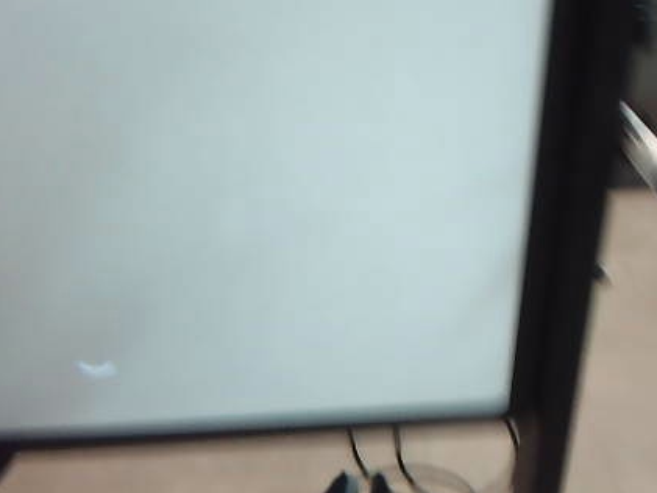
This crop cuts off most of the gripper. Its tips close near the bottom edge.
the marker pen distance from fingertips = 244 millimetres.
